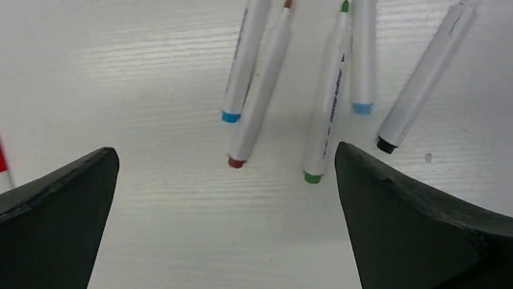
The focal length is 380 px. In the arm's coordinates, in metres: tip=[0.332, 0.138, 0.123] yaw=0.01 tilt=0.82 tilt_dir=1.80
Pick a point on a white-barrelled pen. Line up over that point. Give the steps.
White-barrelled pen: pixel (273, 49)
Going straight down, the gripper lands at: (267, 121)
Offset right in the image ≈ 0.004 m
Offset up in the image ≈ 0.046 m
Image right, in the arm's axes = (cos(yaw), sin(yaw)) = (cos(0.01), sin(0.01)) = (1.000, 0.010)
Image up, in the arm's axes = (-sin(yaw), cos(yaw)) = (-0.010, 1.000)
Move = offset right × image right + offset up × image up = 0.004 × (1.000, 0.010) + 0.046 × (-0.010, 1.000) = (0.004, 0.046) m
New position = tip + move = (0.332, 0.138) + (0.004, 0.046) = (0.336, 0.184) m
Length of the move = √(0.004² + 0.046²) = 0.046 m
Already lined up (within 0.02 m)? 0.046 ≥ 0.02, so no
